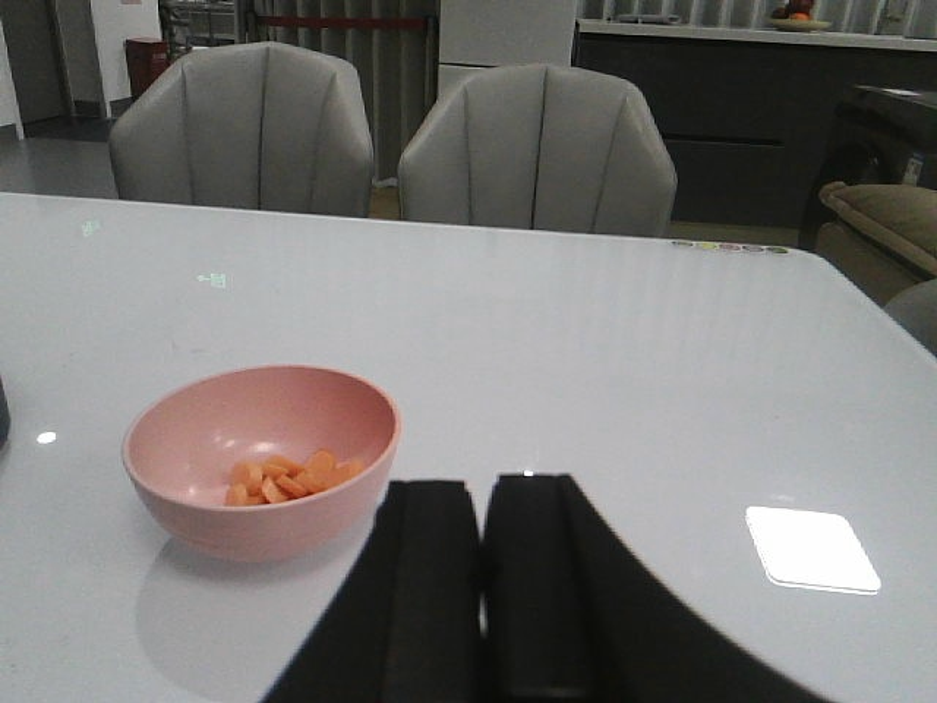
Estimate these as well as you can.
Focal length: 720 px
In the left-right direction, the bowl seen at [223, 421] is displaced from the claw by 142mm to the left.
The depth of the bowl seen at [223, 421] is 411mm.
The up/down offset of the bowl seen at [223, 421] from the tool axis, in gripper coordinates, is 119mm down.
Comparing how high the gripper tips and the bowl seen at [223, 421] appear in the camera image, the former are lower.
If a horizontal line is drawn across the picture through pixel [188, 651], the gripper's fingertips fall above it.
